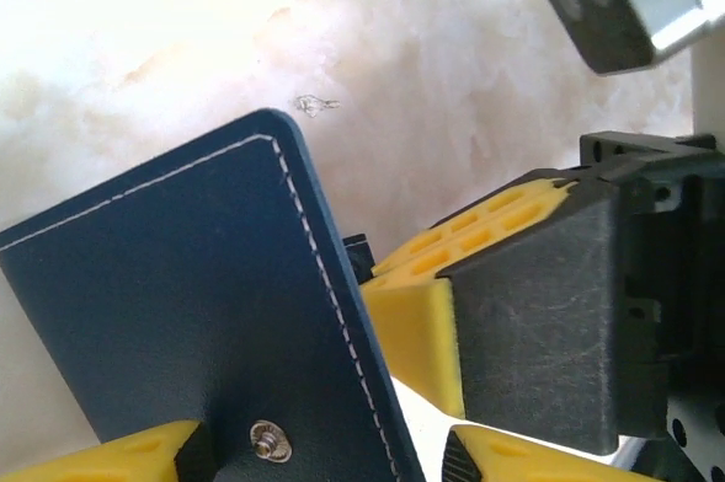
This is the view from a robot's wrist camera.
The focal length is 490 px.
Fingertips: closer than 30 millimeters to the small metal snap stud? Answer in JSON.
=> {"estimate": true}
